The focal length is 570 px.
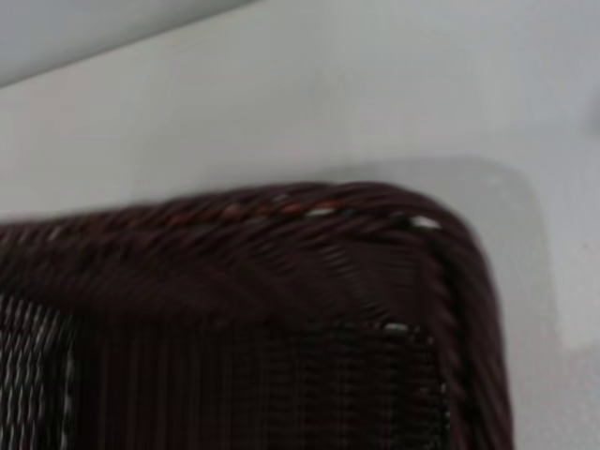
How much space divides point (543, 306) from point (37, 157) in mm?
368

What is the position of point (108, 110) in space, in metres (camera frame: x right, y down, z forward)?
(-0.143, -0.084, 0.414)

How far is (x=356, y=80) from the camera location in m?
0.332

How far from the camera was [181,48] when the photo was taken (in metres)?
0.395

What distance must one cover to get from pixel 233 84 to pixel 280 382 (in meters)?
0.191

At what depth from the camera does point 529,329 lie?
0.876 feet

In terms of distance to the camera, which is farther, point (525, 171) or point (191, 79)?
point (191, 79)

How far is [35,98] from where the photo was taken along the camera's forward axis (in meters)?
0.450

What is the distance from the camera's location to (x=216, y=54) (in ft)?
1.254

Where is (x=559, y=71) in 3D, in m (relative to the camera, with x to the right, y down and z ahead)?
(0.125, -0.076, 0.283)

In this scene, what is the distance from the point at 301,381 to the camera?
0.300m

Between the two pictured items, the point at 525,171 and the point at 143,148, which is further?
the point at 143,148

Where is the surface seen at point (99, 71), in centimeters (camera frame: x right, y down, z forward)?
(-15.3, -11.5, 42.4)

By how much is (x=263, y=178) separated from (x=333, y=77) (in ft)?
0.241

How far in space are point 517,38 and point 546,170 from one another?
0.235 feet

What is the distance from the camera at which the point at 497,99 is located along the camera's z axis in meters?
0.293

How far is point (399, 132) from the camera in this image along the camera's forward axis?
0.314m

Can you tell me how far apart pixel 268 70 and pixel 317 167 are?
0.250ft

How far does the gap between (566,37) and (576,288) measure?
0.407 ft

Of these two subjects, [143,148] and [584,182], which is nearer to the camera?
[584,182]

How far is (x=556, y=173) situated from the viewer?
0.275m
